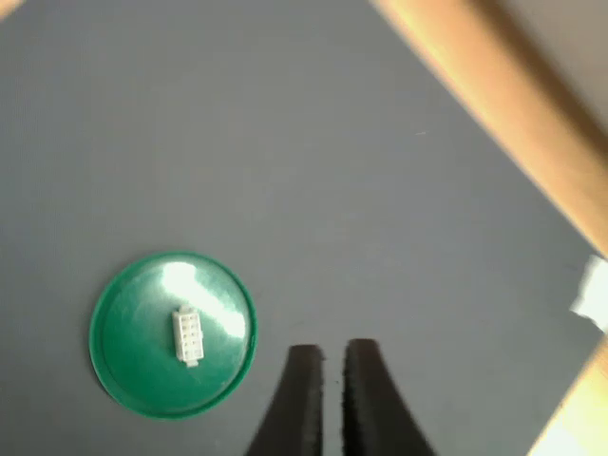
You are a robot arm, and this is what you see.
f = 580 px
Query: For this image, is the spot at pixel (x=81, y=34) less than 60 cm away from the camera?
Result: yes
Query: What's the distance from my viewpoint to the spot at pixel (x=300, y=131)?
Result: 33.4 cm
Query: For this image, is the spot at pixel (x=237, y=155) less than 40 cm away from the camera?
Result: yes
Query: please estimate depth for the spot at pixel (x=510, y=442)
Result: 36.3 cm
Query: Let me know the depth of the spot at pixel (x=411, y=407).
Result: 34.6 cm
Query: Straight-line distance, the spot at pixel (x=264, y=305) to the spot at pixel (x=237, y=155)?
Result: 8.6 cm
Query: At what distance from the camera does the spot at pixel (x=477, y=165) appear?
Result: 36.7 cm
Query: Guess how far the spot at pixel (x=264, y=305) is from the lens.
Result: 32.4 cm
